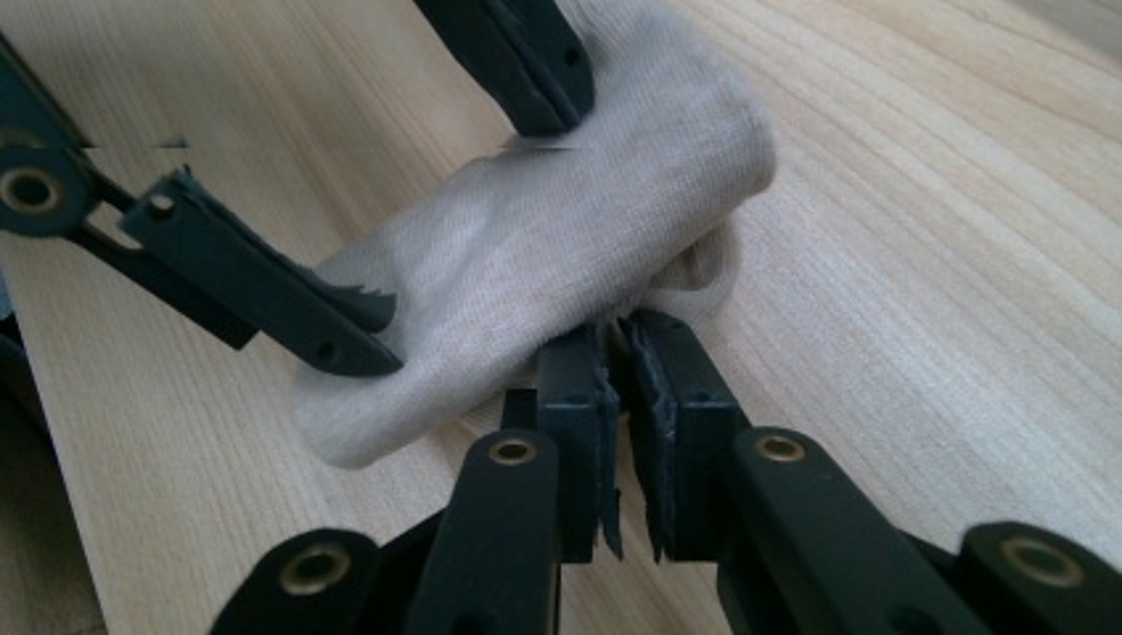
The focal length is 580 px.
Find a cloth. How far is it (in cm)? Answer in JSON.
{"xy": [543, 242], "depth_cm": 8.6}
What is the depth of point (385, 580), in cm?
5.2
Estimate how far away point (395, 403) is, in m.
0.09
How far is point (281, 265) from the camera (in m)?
0.08
